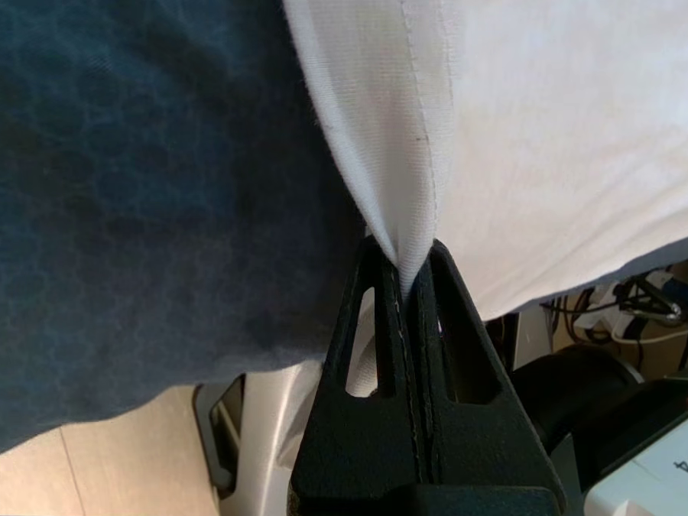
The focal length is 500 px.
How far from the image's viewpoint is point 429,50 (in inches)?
3.94

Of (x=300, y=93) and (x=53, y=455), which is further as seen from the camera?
(x=53, y=455)

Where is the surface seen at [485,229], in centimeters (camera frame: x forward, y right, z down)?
(14.7, 4.2, -0.8)

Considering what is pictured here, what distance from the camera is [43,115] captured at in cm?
8.0

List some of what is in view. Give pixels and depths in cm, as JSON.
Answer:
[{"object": "cloth", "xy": [593, 120], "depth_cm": 14.3}]

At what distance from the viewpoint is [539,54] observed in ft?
0.404

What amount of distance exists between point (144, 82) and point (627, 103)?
0.439ft

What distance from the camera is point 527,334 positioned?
2.130 feet

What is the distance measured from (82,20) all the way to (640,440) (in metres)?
0.418

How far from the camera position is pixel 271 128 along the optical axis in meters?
0.103

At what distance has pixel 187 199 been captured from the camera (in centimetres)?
9.9

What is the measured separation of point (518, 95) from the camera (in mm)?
126

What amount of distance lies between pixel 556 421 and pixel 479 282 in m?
0.309

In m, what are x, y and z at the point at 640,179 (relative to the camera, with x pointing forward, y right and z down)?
(0.171, 0.103, -0.027)

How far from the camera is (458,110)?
0.391ft

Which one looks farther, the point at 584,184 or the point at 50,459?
the point at 50,459

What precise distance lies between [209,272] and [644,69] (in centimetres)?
13.6

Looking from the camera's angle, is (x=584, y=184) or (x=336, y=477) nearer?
(x=336, y=477)
